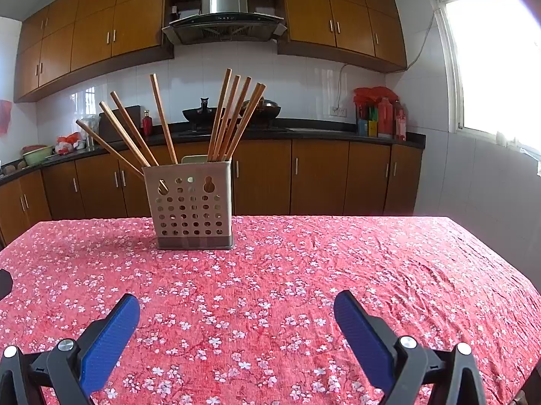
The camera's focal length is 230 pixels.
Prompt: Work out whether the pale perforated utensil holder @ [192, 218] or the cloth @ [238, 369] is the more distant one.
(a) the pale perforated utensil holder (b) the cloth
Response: (a) the pale perforated utensil holder

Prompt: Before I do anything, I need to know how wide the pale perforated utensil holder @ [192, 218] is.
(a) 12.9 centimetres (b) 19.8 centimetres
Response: (a) 12.9 centimetres

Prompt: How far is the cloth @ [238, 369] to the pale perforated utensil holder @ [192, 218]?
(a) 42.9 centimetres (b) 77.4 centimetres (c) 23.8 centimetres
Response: (c) 23.8 centimetres

